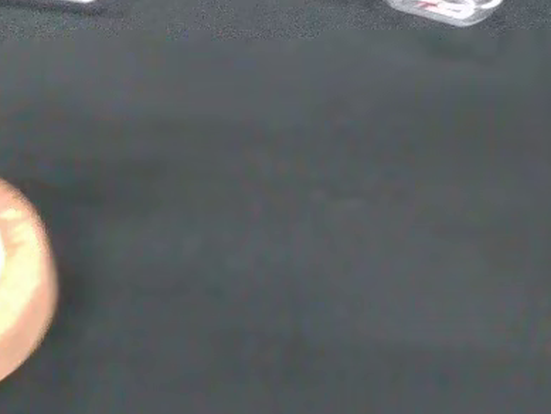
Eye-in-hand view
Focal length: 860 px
1. Guess how far the surface at <391, 87> is from the lens. I need it in millimetres.
about 396 mm
2. Guess how far the surface at <177, 312> is from the lens. I need it in millimetres.
about 330 mm
3. Guess how far the surface at <17, 63> is from the lens. I need it in millimetres.
about 377 mm
4. Guess how far the surface at <400, 277> is from the lens. I need it in millimetres.
about 348 mm
